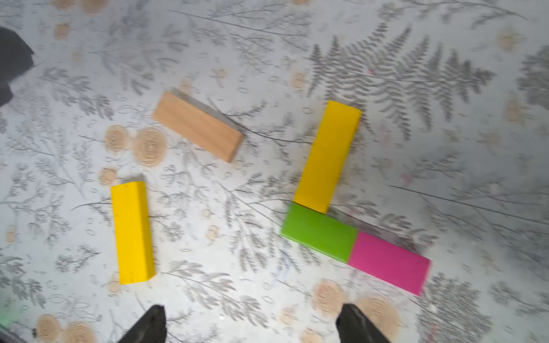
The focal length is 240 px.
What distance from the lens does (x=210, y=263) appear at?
0.228 meters

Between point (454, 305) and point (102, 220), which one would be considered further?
point (102, 220)

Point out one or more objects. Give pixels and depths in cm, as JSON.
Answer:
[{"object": "green block", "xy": [320, 236], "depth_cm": 21.2}, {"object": "yellow block", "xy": [327, 156], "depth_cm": 21.8}]

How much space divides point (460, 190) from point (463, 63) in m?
0.105

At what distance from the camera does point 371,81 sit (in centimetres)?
23.7

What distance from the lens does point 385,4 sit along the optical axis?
0.243 meters

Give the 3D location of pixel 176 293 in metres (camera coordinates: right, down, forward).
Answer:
(-0.097, 0.112, 0.227)

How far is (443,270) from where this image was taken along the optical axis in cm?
21.8

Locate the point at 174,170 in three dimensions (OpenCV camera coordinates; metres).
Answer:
(-0.103, -0.001, 0.240)

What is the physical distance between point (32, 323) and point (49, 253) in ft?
0.235

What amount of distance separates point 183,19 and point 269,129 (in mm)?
146

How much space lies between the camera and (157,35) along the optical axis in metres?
0.255

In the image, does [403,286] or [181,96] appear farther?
[181,96]

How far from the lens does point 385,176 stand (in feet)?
0.748

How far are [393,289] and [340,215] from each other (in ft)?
0.242

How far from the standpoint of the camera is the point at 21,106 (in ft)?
0.841

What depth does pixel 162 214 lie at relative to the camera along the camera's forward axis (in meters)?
0.236
